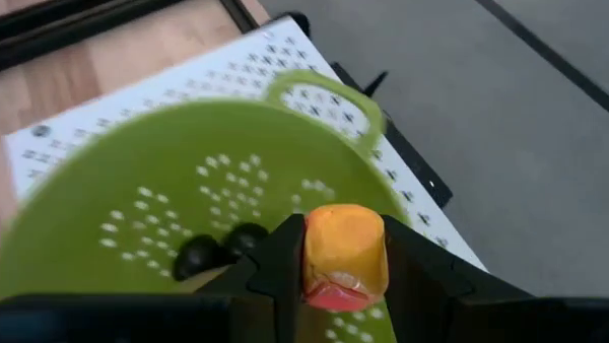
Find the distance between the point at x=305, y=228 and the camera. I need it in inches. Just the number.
3.7
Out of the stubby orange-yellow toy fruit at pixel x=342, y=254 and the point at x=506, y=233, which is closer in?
stubby orange-yellow toy fruit at pixel x=342, y=254
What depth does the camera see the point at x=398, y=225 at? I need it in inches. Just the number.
3.7
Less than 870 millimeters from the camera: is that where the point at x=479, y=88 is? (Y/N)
N
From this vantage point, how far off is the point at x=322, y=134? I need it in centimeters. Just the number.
14.0
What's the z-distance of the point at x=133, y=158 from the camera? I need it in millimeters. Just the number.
145
